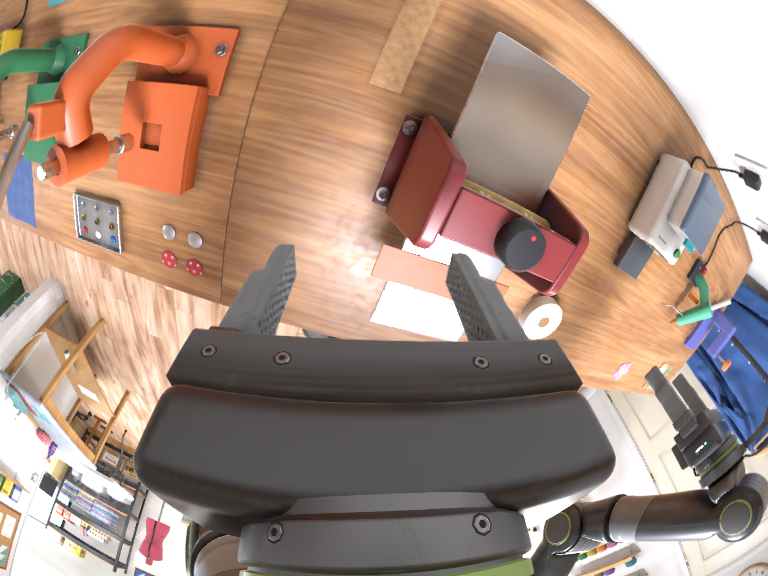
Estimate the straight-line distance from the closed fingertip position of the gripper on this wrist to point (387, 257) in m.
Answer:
0.142

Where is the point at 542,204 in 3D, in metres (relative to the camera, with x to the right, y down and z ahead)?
(0.167, -0.088, 0.276)

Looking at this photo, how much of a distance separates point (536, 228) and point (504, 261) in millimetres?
34

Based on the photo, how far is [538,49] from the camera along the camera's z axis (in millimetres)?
261

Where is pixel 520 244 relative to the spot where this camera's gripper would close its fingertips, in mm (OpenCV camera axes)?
(104, -18, 34)

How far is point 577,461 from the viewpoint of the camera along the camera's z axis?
4.7cm

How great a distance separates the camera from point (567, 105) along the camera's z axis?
0.220m

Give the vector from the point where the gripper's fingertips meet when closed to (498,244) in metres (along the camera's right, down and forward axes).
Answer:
(0.090, -0.018, 0.043)

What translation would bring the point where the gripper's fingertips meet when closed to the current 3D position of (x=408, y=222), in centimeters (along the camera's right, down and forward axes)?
(2.7, -4.2, 8.5)

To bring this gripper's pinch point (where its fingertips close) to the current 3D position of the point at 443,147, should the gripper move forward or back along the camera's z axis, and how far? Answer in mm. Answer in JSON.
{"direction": "forward", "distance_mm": 46}

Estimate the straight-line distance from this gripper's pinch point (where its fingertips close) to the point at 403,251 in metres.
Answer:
0.143

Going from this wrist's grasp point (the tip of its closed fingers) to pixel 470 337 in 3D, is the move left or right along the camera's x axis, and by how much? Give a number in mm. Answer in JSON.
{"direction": "right", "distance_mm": 44}

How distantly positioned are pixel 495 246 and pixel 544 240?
0.038 meters

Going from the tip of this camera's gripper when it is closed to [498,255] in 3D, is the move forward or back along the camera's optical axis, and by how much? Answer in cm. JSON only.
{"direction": "forward", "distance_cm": 4.9}

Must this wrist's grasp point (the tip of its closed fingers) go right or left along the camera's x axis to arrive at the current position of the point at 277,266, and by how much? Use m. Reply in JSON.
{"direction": "left", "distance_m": 0.043}

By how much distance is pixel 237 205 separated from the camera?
363mm

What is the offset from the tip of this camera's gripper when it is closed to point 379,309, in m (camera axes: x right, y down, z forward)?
(0.001, 0.038, 0.179)

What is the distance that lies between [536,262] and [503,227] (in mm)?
37

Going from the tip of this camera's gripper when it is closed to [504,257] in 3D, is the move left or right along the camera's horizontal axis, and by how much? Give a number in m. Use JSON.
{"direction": "right", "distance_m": 0.093}

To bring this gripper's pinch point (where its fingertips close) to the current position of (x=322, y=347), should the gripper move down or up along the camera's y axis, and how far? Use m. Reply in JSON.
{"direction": "down", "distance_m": 0.028}
